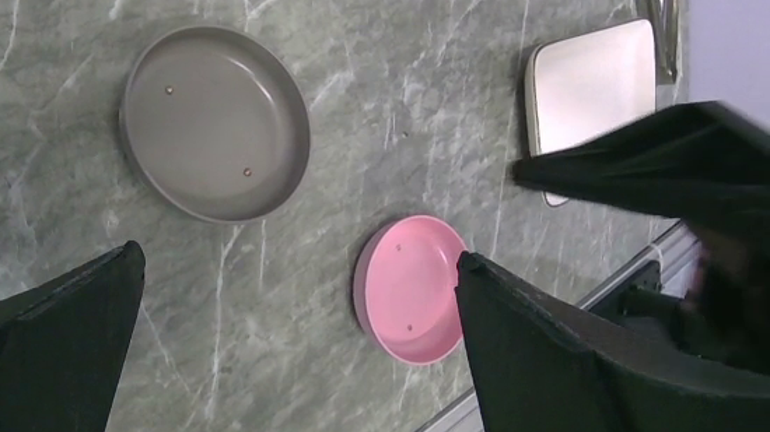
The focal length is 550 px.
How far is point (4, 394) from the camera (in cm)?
8.7
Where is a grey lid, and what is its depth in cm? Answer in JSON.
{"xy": [214, 119], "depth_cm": 32.1}
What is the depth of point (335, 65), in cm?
38.1
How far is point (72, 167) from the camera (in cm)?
28.2
